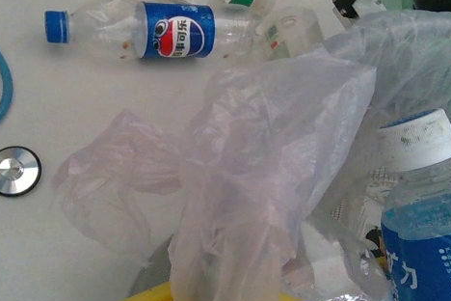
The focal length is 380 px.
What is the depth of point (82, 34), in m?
0.37
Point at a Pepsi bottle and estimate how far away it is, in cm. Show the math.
Location: (125, 28)
Endpoints: (44, 21), (252, 40)
Span in the image = √((252 − 44)² + (40 − 21)²) = 209 px
Actual span ≈ 22.7 cm
Depth = focal length × actual span ÷ span in the image = 380 × 22.7 ÷ 209 = 41.3 cm
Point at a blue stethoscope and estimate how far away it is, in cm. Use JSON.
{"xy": [13, 168], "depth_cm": 33.2}
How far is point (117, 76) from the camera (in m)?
0.41
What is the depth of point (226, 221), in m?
0.07
